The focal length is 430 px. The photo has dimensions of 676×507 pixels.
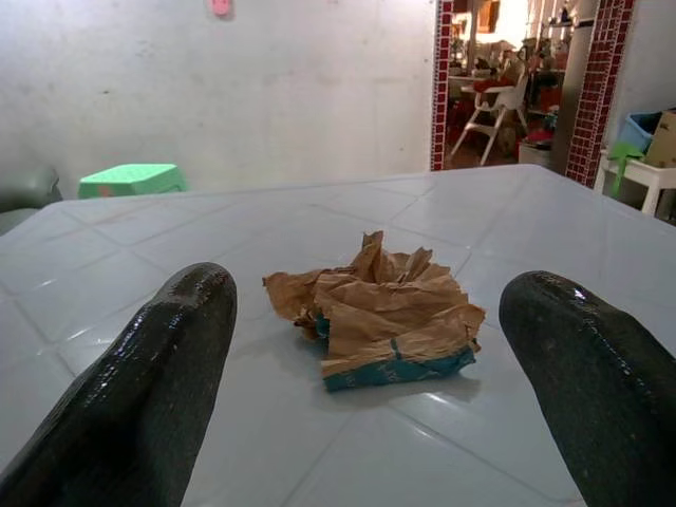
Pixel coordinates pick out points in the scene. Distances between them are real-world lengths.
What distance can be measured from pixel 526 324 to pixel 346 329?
20.2 cm

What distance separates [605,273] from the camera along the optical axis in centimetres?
38.4

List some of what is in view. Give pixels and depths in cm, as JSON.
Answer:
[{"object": "bag", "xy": [386, 312], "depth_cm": 31.0}]

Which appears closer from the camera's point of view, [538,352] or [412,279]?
[538,352]

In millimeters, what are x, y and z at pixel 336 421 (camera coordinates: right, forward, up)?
(-3, 240, -94)

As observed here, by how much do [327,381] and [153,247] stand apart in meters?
0.31

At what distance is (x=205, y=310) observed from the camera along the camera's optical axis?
80mm

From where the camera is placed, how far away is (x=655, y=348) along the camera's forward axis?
2.68 inches

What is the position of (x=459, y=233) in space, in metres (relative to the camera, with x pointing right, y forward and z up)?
(0.131, 0.480, 0.023)

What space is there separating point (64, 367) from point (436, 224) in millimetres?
388

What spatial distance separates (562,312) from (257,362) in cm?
23.8

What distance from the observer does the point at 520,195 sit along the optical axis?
60.4cm

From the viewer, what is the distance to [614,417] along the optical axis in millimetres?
67

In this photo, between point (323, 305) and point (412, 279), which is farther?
point (412, 279)

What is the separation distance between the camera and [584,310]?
0.08 m

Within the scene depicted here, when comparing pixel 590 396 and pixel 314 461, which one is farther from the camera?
pixel 314 461

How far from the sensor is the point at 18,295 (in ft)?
1.28

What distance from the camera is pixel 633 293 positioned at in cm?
35.2
